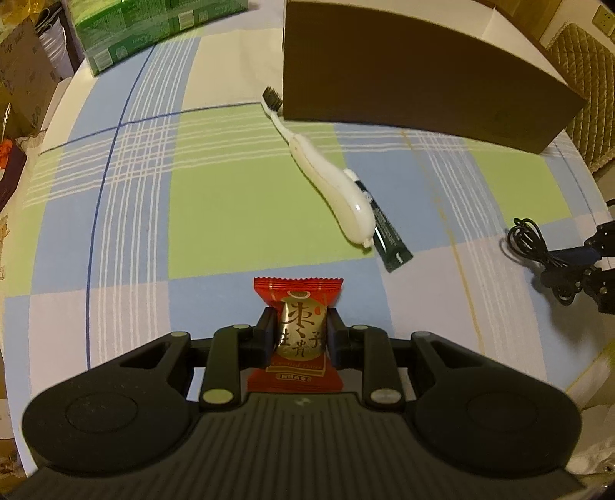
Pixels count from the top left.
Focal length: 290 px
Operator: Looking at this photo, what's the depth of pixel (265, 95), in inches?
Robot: Depth: 9.6 in.
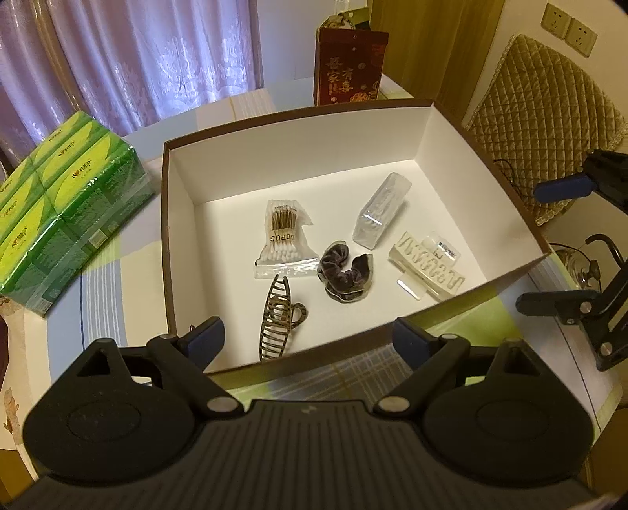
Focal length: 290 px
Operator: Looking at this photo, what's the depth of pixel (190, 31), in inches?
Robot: Depth: 36.6 in.
